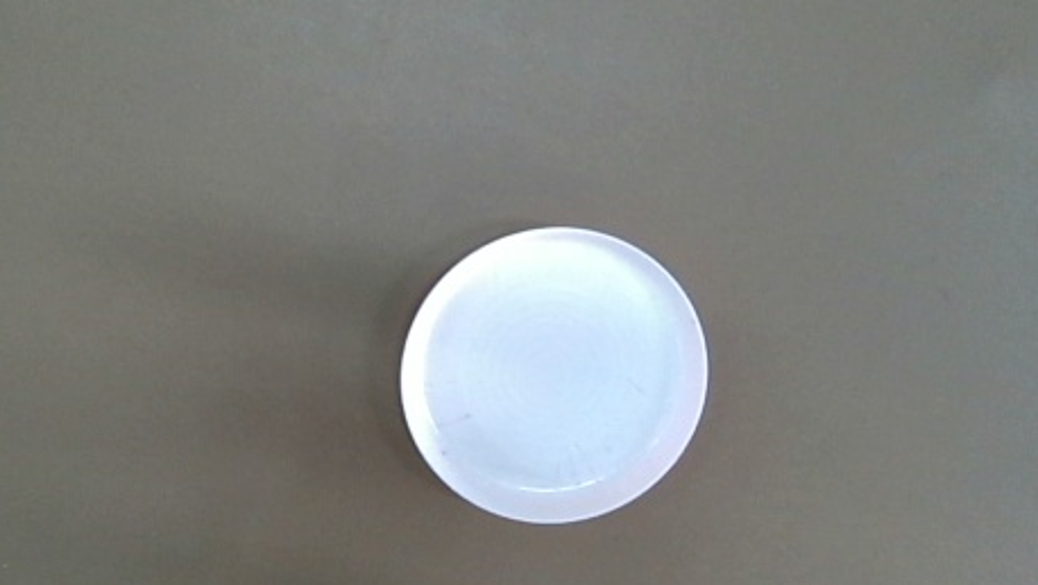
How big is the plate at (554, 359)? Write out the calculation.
Actual size ~ 18.3 cm
Edges: (402, 375), (705, 375)
Size in pixels = 705 - 402 = 303 px
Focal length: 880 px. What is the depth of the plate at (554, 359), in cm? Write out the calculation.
Distance from the camera = focal length * actual size / size in pixels = 880 * 18.3 / 303 = 53.1 cm
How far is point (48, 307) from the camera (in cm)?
53.8
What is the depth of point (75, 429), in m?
0.56
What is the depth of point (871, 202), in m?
0.52
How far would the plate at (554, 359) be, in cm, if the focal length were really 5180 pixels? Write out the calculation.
Distance from the camera = focal length * actual size / size in pixels = 5180 * 18.3 / 303 = 312.9 cm
